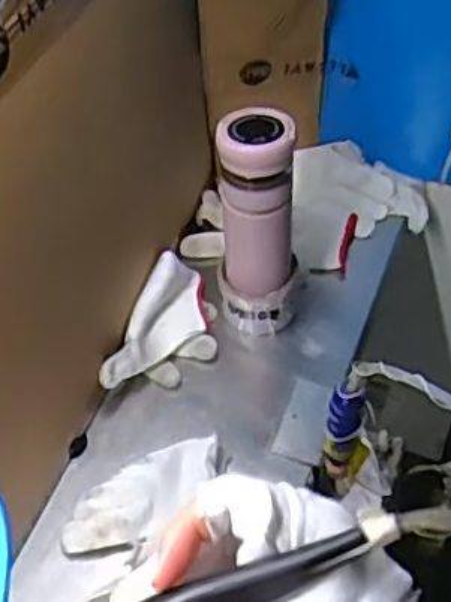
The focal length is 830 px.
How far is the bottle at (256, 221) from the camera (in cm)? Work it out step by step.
Edges: (255, 107), (259, 335)
True span ~ 21.8 cm
Span in pixels = sqrt((259 - 255)**2 + (335 - 107)**2) = 228 px
Distance = focal length * true span / span in pixels = 830 * 21.8 / 228 = 79.4 cm
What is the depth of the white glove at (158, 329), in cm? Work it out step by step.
Edges: (176, 254), (106, 389)
True span ~ 15.4 cm
Span in pixels = sqrt((176 - 106)**2 + (389 - 254)**2) = 152 px
Distance = focal length * true span / span in pixels = 830 * 15.4 / 152 = 84.1 cm
